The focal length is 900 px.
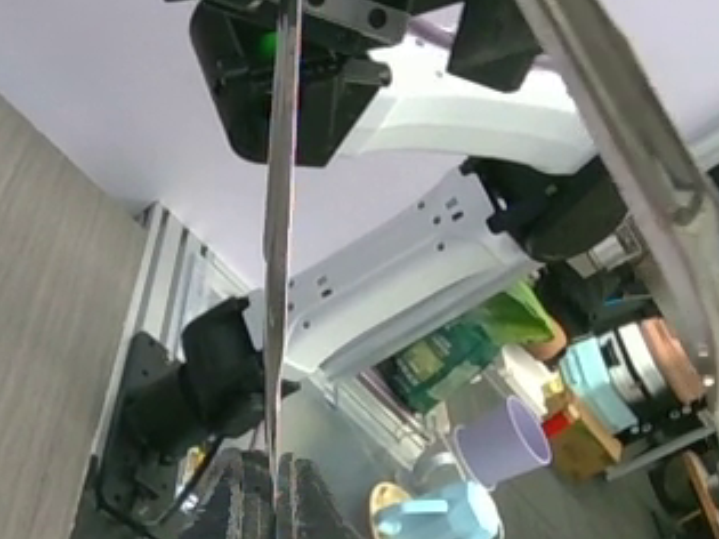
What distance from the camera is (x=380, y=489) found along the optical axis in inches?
38.42

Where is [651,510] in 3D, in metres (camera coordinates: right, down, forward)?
(1.589, 1.317, 4.912)

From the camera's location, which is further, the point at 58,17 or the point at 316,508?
the point at 58,17

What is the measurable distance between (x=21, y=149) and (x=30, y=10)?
0.13 meters

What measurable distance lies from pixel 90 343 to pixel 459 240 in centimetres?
32.3

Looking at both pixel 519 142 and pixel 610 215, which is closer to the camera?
pixel 519 142

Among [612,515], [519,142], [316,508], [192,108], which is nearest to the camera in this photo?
[316,508]

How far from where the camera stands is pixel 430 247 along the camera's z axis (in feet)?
2.03

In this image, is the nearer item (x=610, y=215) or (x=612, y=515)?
(x=610, y=215)

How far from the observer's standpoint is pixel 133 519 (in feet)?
2.09

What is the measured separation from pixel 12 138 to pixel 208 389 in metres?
0.32

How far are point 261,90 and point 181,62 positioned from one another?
19.61 inches

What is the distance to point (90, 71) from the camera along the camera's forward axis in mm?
847

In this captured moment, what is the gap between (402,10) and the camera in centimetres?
28.7

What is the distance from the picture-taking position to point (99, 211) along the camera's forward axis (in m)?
0.86

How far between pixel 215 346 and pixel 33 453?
15.0cm

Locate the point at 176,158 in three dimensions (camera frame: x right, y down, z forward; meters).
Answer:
(-0.188, -0.113, 0.921)

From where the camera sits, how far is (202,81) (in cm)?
86.9

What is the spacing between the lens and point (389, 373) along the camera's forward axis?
121.8 cm

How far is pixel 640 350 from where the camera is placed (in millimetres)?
4415

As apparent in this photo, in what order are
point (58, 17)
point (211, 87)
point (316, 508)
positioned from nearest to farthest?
point (316, 508) < point (211, 87) < point (58, 17)

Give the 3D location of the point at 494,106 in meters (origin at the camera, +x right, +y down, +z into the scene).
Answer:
(0.071, -0.087, 0.497)

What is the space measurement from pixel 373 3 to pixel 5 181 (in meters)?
0.56
